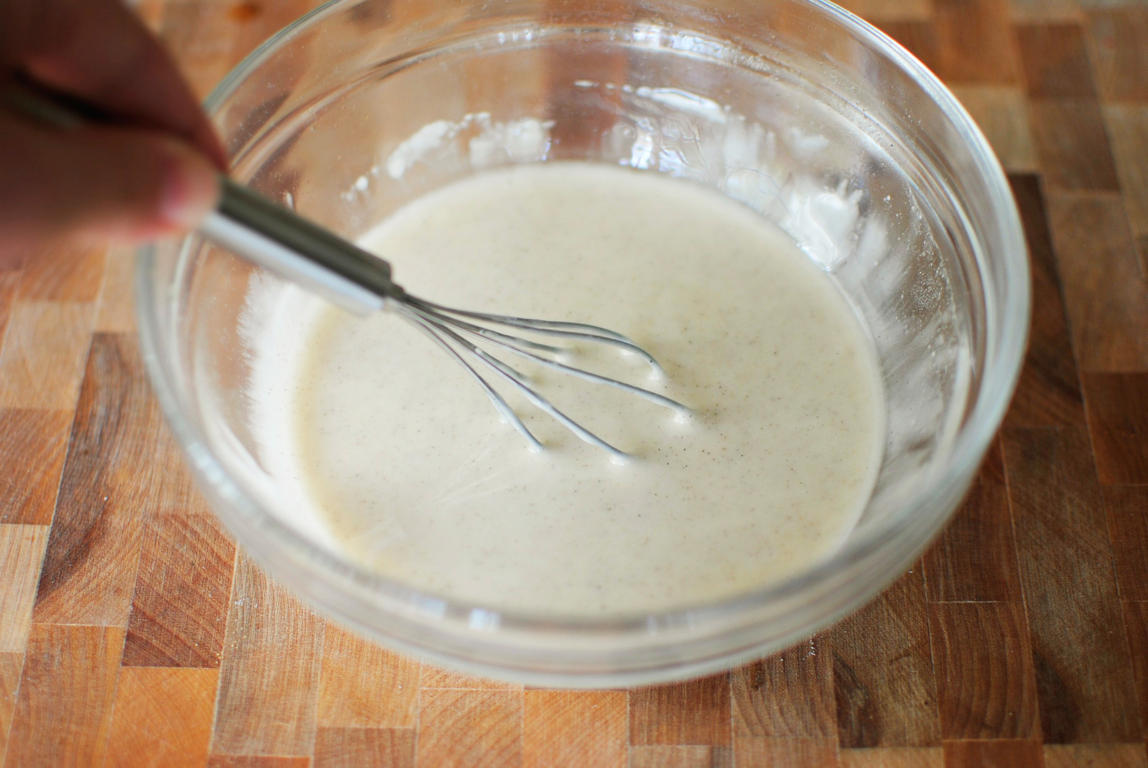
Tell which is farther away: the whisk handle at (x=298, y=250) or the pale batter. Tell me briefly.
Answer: The pale batter is farther.
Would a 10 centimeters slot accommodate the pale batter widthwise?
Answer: No.
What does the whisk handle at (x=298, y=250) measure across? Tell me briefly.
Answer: I'd estimate 1.4 centimeters.
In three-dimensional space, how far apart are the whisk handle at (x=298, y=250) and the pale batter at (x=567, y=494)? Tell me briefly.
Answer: 10.9 centimeters
